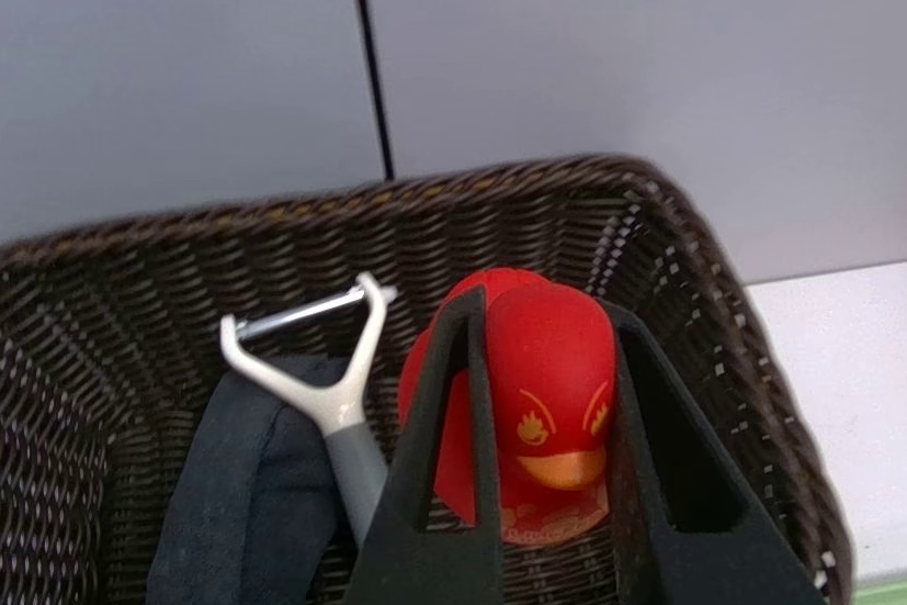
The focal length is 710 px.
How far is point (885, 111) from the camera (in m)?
0.301
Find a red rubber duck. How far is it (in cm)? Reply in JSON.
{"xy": [552, 358], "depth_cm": 9.7}
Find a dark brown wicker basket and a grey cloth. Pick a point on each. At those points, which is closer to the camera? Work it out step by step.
Dark brown wicker basket: at (49, 374), depth ≈ 29.0 cm
Grey cloth: at (254, 503), depth ≈ 25.4 cm
Comparison: 25.4 < 29.0
Closer: grey cloth
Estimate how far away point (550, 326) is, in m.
0.099
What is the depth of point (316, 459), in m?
0.270
